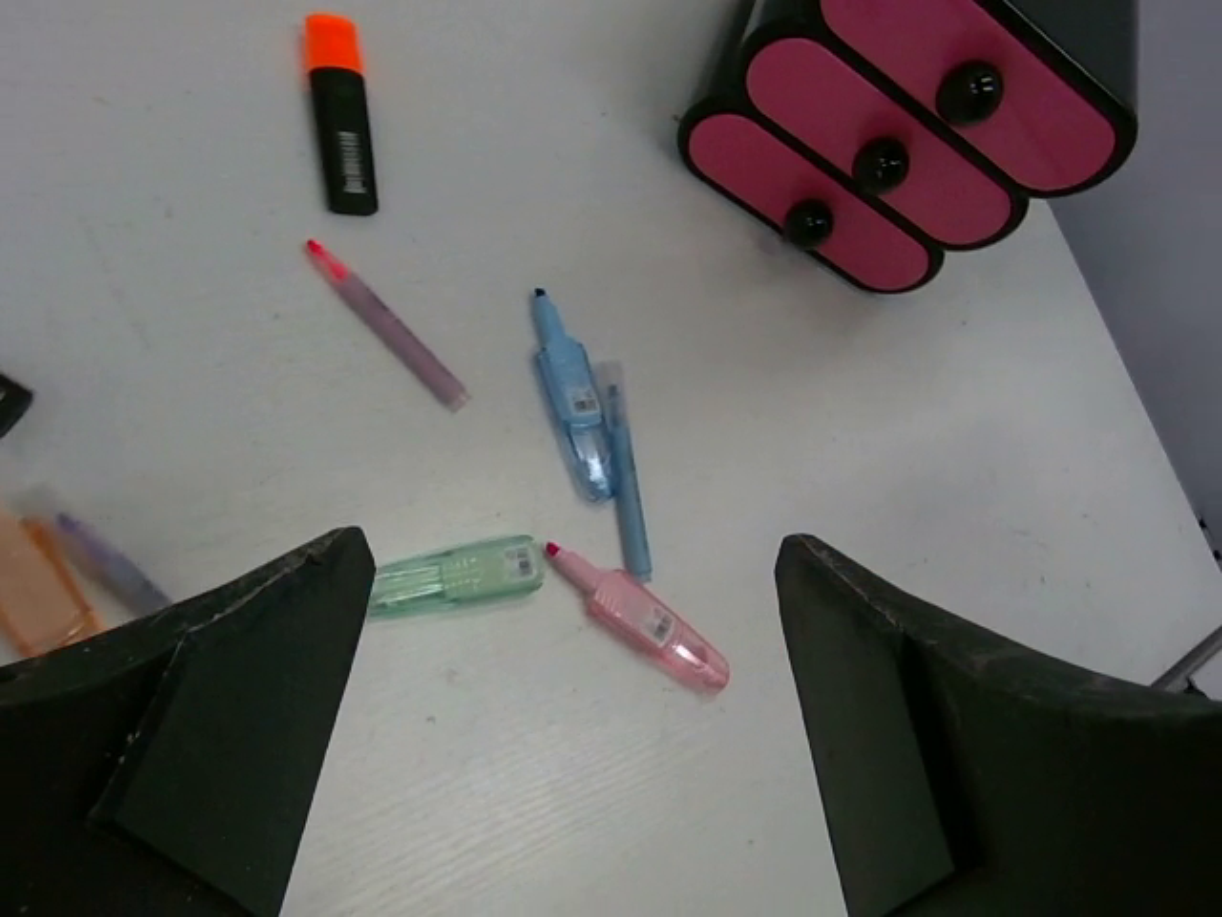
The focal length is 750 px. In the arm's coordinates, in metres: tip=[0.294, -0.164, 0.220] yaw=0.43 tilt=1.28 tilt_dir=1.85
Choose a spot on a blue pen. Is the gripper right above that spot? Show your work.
Blue pen: at (562, 362)
Spot straight below the gripper: (371, 653)
Gap right in the image ≈ 0.076 m
Gap up in the image ≈ 0.149 m
Image right, in the arm's axes = (cos(yaw), sin(yaw)) = (cos(0.43), sin(0.43)) = (0.909, 0.417)
Image up, in the arm's axes = (-sin(yaw), cos(yaw)) = (-0.417, 0.909)
Move = gap right * image right + gap up * image up = 0.076 * (0.909, 0.417) + 0.149 * (-0.417, 0.909) = (0.007, 0.167) m
New position = tip + move = (0.294, -0.164) + (0.007, 0.167) = (0.301, 0.003) m
Length of the move = sqrt(0.007^2 + 0.167^2) = 0.167 m
Lined up (within 0.02 m)? 0.167 >= 0.02, so no
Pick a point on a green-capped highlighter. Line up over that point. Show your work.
Green-capped highlighter: at (499, 568)
Spot straight below the gripper: (371, 653)
Gap right in the image ≈ 0.050 m
Gap up in the image ≈ 0.040 m
Image right, in the arm's axes = (cos(yaw), sin(yaw)) = (cos(0.43), sin(0.43)) = (0.909, 0.417)
Image up, in the arm's axes = (-sin(yaw), cos(yaw)) = (-0.417, 0.909)
Move = gap right * image right + gap up * image up = 0.050 * (0.909, 0.417) + 0.040 * (-0.417, 0.909) = (0.029, 0.057) m
New position = tip + move = (0.294, -0.164) + (0.029, 0.057) = (0.323, -0.107) m
Length of the move = sqrt(0.029^2 + 0.057^2) = 0.064 m
Already lined up (within 0.02 m)? 0.064 >= 0.02, so no
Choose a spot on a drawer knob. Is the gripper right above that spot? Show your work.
Drawer knob: at (974, 86)
Spot straight below the gripper: (371, 653)
Gap right in the image ≈ 0.220 m
Gap up in the image ≈ 0.260 m
Image right, in the arm's axes = (cos(yaw), sin(yaw)) = (cos(0.43), sin(0.43)) = (0.909, 0.417)
Image up, in the arm's axes = (-sin(yaw), cos(yaw)) = (-0.417, 0.909)
Move = gap right * image right + gap up * image up = 0.220 * (0.909, 0.417) + 0.260 * (-0.417, 0.909) = (0.092, 0.328) m
New position = tip + move = (0.294, -0.164) + (0.092, 0.328) = (0.386, 0.164) m
Length of the move = sqrt(0.092^2 + 0.328^2) = 0.341 m
Lined up (within 0.02 m)? 0.341 >= 0.02, so no
